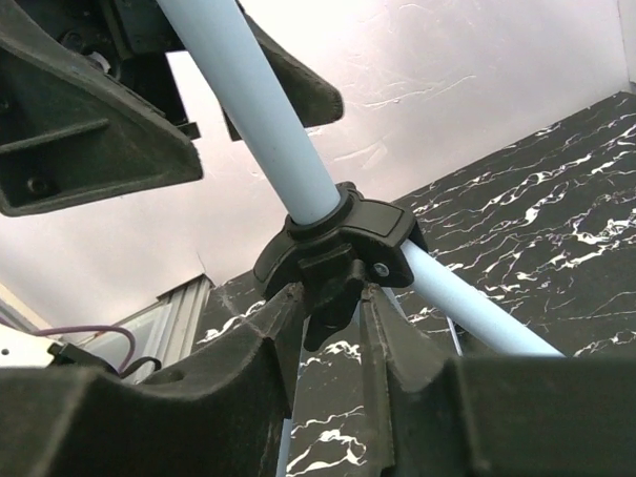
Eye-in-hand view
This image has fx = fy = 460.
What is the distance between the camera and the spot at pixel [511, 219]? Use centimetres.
The camera is 52.8 cm from the spot at pixel [511, 219].
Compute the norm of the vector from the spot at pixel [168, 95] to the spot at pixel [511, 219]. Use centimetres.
About 42.6 cm apart.
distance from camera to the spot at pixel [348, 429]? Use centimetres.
That's 41.3 cm.
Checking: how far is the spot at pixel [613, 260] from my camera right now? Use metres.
Maybe 0.412 m.
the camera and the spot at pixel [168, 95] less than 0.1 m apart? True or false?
false
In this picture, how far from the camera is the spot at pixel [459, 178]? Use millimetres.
656 mm or so.
